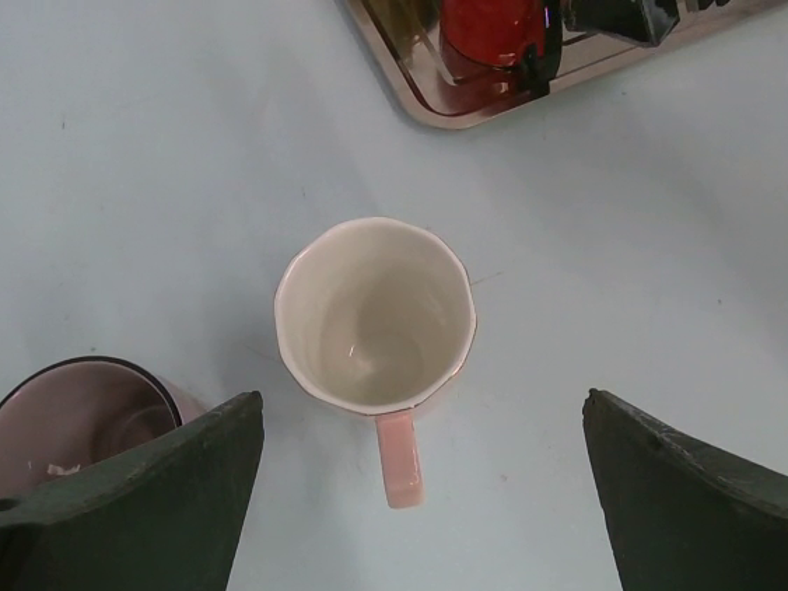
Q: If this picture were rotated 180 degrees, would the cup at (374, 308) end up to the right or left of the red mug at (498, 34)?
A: Right
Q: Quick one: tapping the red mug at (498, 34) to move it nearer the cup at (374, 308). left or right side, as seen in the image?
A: Right
